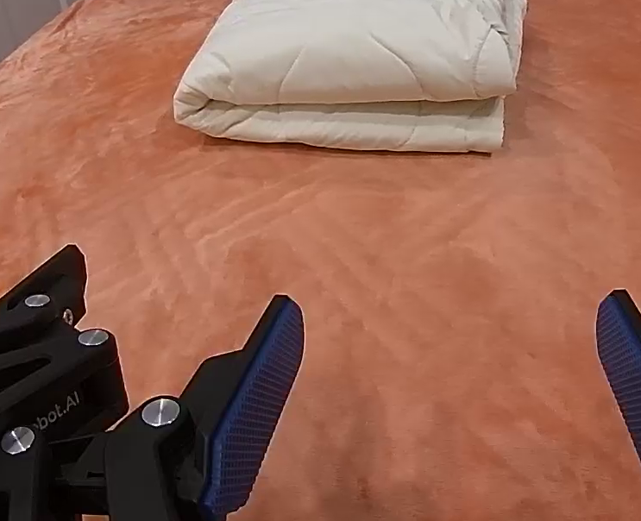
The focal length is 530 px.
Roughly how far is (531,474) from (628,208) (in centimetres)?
20.5

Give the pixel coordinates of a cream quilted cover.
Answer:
(354, 40)

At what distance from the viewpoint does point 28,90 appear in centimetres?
54.8

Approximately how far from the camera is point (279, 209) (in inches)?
14.59

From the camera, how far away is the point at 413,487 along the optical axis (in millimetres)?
232

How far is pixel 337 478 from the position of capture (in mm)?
241

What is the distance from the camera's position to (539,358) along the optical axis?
0.262 m

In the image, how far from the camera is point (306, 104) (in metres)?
0.388

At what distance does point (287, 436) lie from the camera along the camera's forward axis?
259mm

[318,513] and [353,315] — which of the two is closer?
[318,513]

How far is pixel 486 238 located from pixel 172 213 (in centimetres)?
22.1

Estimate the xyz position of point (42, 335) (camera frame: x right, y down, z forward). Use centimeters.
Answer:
(-6.4, 1.9, 11.0)

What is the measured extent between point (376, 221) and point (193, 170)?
0.159m

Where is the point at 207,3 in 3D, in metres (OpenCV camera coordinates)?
(-0.172, -0.341, 0.670)

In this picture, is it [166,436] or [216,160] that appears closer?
[166,436]

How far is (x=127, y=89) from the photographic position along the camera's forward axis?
52.0cm

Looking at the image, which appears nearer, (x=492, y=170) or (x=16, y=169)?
(x=492, y=170)

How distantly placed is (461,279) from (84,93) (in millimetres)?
449
